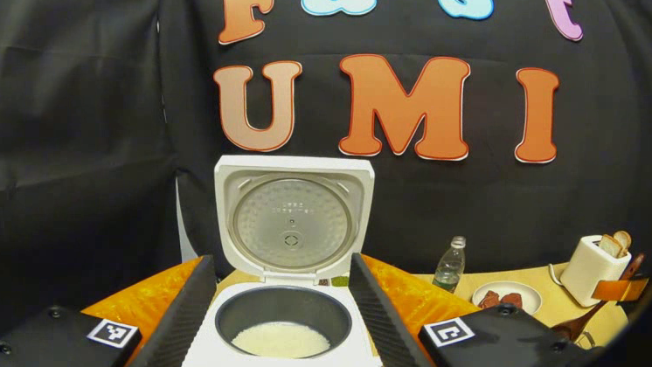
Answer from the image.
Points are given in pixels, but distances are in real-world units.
How far does the spot at pixel (448, 160) sit from the spot at pixel (366, 57)? Reply in plain English.
The spot at pixel (366, 57) and the spot at pixel (448, 160) are 385 mm apart.
Q: distance between the spot at pixel (186, 37) and the spot at pixel (81, 199)? Reply in plain English.
From the spot at pixel (186, 37) to the spot at pixel (81, 199) it is 785 mm.
Tell me the distance from the camera to the spot at pixel (135, 108). Reply in plain English.
The camera's distance to the spot at pixel (135, 108) comes out to 755 mm.
Which is farther out, the spot at pixel (186, 37) or the spot at pixel (466, 160)? Reply in plain English.
Measured from the camera, the farther of the spot at pixel (186, 37) and the spot at pixel (466, 160) is the spot at pixel (186, 37).
Estimate, in the real 3D scene, the distance from the spot at pixel (135, 108) to the spot at pixel (466, 160). Reply in plain English.
Straight-line distance, the spot at pixel (135, 108) to the spot at pixel (466, 160): 1051 mm.
I want to know how far the spot at pixel (366, 57) is from the camera. Reply in plain English.
As far as I can tell, the spot at pixel (366, 57) is 688 mm from the camera.
Report the depth value at the spot at pixel (448, 160). Reply in plain English.
As far as I can tell, the spot at pixel (448, 160) is 699 mm from the camera.
